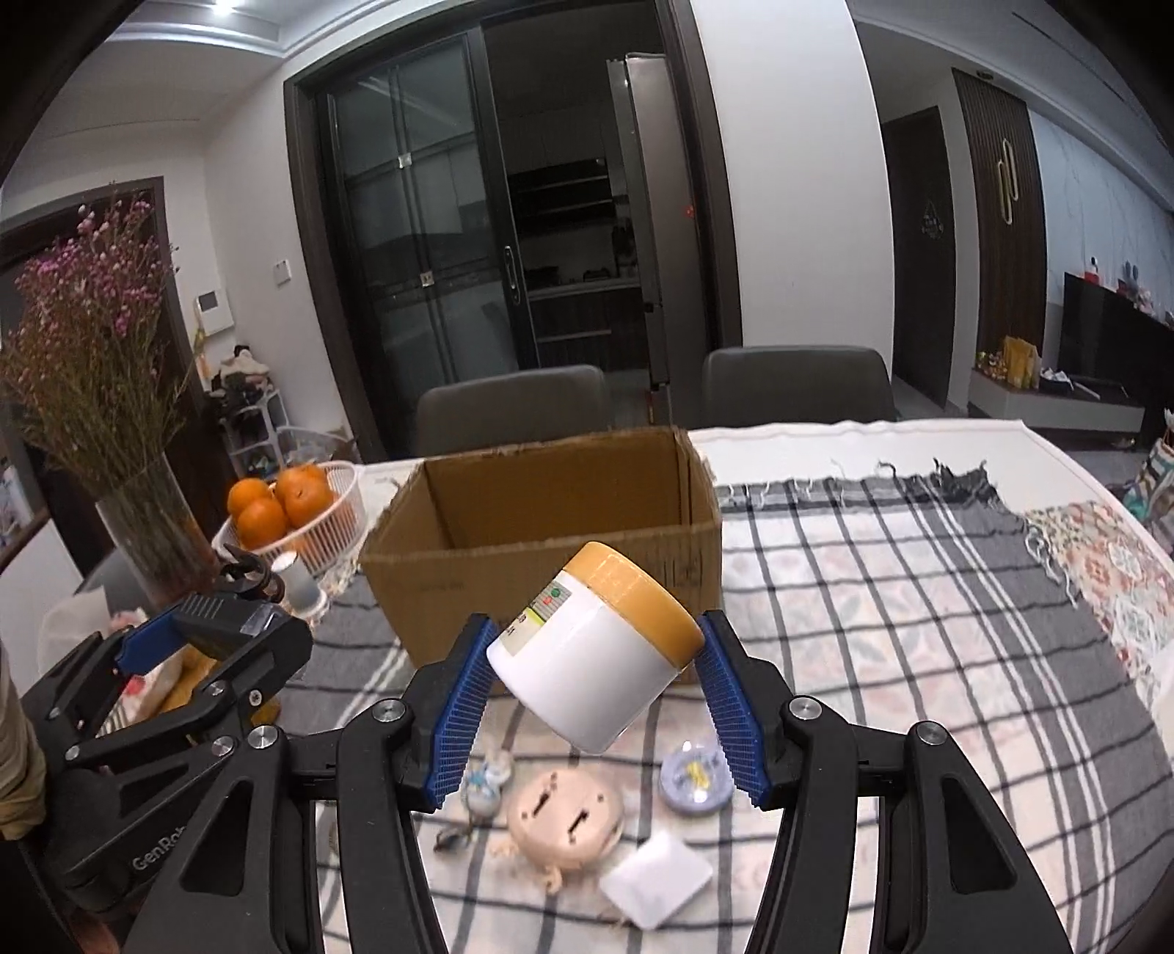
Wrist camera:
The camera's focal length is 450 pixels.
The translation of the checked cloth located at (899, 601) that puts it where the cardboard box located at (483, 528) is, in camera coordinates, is 387 mm left, 69 mm up and 63 mm forward.
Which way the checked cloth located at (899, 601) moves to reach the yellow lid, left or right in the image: left.
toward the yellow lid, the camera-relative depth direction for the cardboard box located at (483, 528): closer
